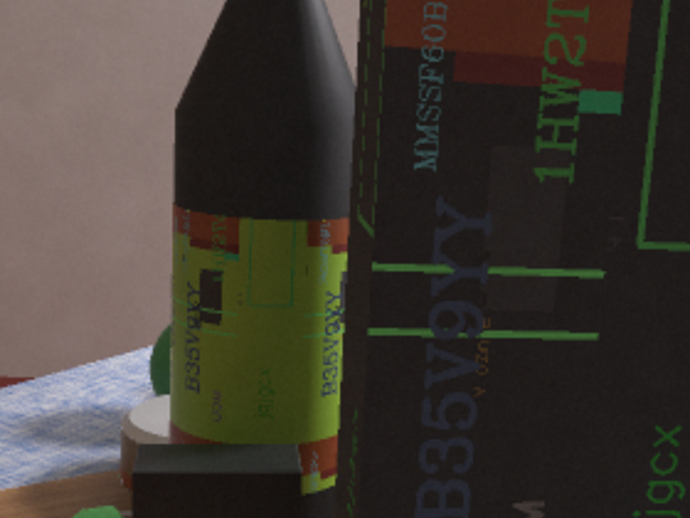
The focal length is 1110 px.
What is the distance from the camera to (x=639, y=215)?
0.953ft

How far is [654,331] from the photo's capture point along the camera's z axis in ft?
0.975

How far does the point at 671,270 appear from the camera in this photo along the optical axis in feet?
0.966

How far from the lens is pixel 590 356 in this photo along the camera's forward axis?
29.6cm

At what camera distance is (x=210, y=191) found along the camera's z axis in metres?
0.419

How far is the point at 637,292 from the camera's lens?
0.294m

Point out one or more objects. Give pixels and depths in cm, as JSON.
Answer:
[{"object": "box", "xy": [681, 341], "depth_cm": 29.8}, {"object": "bottle", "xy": [267, 186], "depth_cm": 41.3}]

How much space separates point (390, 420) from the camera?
29.4 centimetres
